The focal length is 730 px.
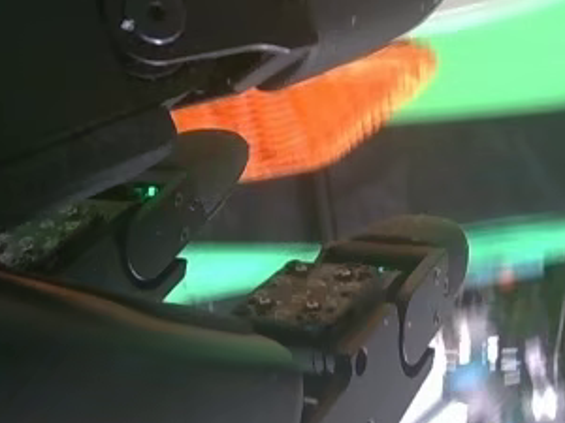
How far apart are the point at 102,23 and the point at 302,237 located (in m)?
0.866

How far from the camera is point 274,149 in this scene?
0.459m

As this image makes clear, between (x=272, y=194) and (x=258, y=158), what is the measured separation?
1.572ft

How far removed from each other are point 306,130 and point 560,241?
95.1cm

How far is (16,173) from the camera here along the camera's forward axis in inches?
2.82

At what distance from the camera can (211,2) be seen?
3.23 inches

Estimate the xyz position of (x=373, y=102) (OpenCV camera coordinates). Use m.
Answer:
(0.048, -0.058, 0.384)

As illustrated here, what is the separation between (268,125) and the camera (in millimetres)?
455

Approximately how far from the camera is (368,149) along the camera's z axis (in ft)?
3.168

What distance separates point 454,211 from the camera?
988 millimetres

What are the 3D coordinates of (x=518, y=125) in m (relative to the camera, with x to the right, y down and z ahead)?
(0.338, -0.124, 1.028)

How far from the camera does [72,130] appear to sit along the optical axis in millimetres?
75

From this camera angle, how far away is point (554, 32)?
20.88 inches

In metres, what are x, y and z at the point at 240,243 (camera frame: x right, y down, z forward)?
(-0.052, 0.039, 0.924)

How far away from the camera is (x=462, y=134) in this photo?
1002mm
